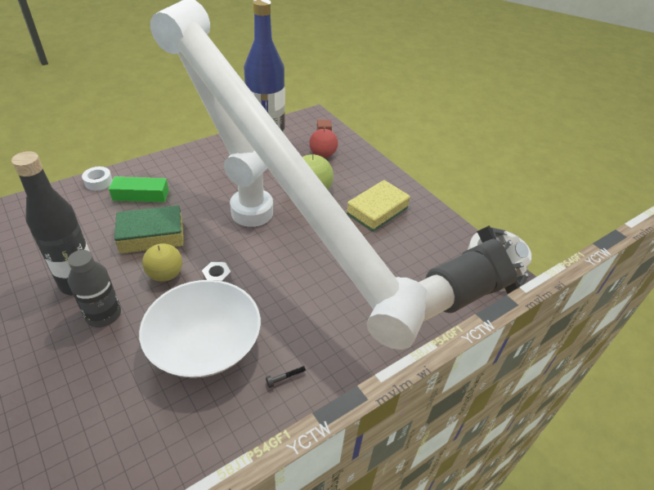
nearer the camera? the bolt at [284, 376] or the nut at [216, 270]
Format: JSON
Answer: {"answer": "bolt"}
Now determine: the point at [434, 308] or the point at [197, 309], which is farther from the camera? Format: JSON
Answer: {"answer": "point at [197, 309]"}
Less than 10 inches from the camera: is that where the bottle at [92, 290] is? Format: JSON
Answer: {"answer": false}
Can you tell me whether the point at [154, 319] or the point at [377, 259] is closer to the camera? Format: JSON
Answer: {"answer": "point at [377, 259]"}
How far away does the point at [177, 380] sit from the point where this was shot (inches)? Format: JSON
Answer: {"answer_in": 26.8}
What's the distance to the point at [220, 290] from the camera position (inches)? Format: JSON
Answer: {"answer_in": 29.5}
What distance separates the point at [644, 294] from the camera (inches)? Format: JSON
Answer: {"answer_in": 27.1}
